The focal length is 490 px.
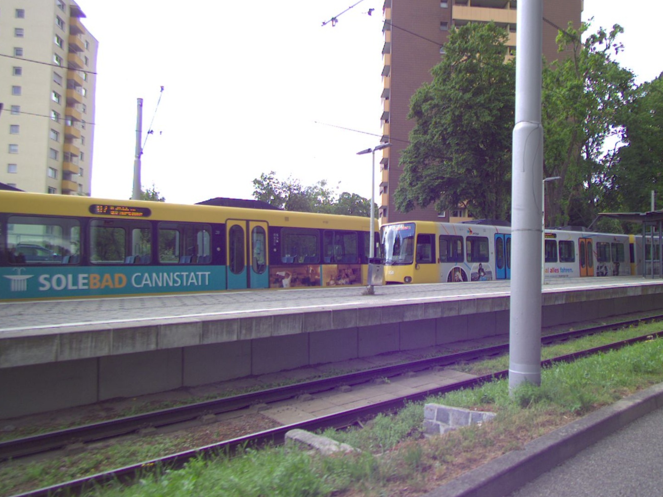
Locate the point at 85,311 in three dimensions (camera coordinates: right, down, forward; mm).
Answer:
(-4298, 1062, 8792)

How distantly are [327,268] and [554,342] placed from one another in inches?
303

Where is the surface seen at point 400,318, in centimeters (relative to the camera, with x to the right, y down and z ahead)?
(138, 134, 968)

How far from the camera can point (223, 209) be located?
14640 millimetres

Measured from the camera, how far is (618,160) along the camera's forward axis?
4149 centimetres

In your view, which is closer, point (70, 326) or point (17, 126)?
point (70, 326)

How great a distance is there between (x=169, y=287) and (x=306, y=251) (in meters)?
5.35

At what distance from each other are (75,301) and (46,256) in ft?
5.65

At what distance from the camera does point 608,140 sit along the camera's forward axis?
4026 cm

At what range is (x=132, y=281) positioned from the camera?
42.7 ft

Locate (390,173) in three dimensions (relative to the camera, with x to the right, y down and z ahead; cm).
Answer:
(701, -850, 5776)

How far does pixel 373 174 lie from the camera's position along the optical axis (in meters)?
13.5

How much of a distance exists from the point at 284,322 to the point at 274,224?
787cm

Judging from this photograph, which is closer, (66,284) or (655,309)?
(66,284)

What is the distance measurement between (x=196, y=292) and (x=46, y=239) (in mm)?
3762

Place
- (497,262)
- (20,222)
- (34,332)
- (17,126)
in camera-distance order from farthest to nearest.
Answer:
(17,126) > (497,262) > (20,222) > (34,332)

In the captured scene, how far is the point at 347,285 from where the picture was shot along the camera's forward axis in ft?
55.0

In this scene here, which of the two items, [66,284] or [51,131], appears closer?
[66,284]

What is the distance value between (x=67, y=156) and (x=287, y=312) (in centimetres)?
8494

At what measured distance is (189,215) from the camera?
14022 mm

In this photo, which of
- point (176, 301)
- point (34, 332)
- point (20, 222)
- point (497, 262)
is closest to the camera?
point (34, 332)

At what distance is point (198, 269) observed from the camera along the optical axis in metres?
14.1

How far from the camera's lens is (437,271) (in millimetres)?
20019
